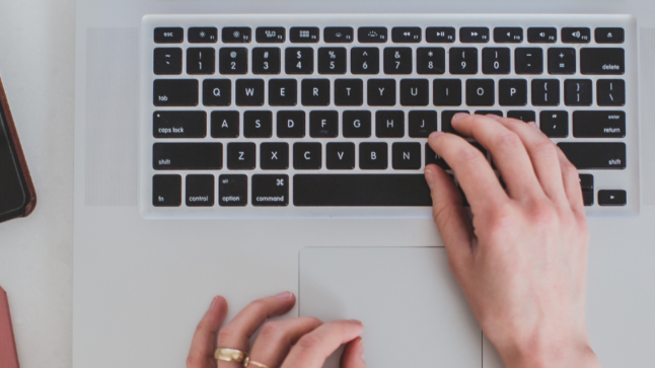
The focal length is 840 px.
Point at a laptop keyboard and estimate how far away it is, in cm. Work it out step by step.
Pixel: (371, 106)
Opposite edges: (145, 124), (633, 89)
Size in pixels = √((633 − 145)² + (124 − 89)²) = 489 px
Real size ≈ 27.9 cm
Distance from the camera = focal length × real size ÷ size in pixels = 840 × 27.9 ÷ 489 = 47.9 cm
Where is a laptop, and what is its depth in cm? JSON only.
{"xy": [352, 75], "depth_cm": 48.0}
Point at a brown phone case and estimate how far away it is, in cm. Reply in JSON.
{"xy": [1, 108], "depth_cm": 50.0}
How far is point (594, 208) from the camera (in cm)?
48.0
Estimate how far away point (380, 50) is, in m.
0.481
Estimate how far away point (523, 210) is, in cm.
46.4
